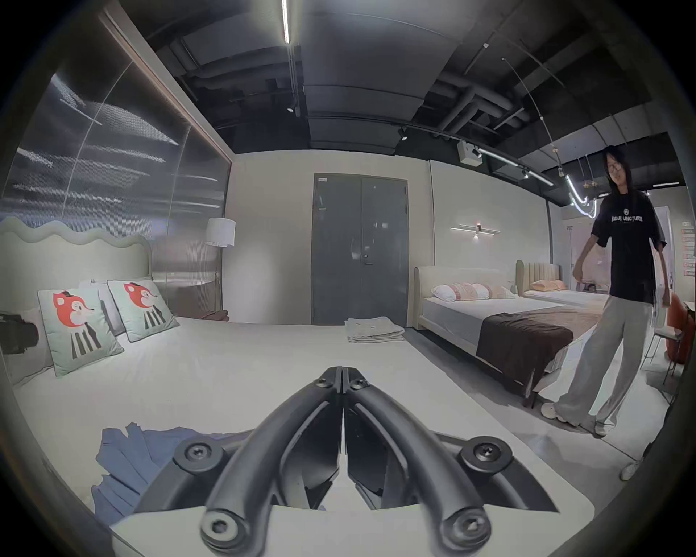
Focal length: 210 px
Q: Is the camera closer to pixel (372, 327) than to pixel (389, 120)?
A: Yes
Q: Which one is deeper in the image, pixel (472, 293) or pixel (376, 185)? Tell me briefly.
A: Looks like pixel (376, 185).
Q: distance from camera to pixel (266, 341), in meters? Tell me briefly.
A: Roughly 0.99 m.
Q: Estimate the camera's range to pixel (342, 186). Measure in meters. Tell me briefly.
A: Around 2.87 m.
Q: Could you tell me how far apart pixel (472, 293) and pixel (266, 341) really are, in meters? Tell me briefly.
A: Around 2.60 m.
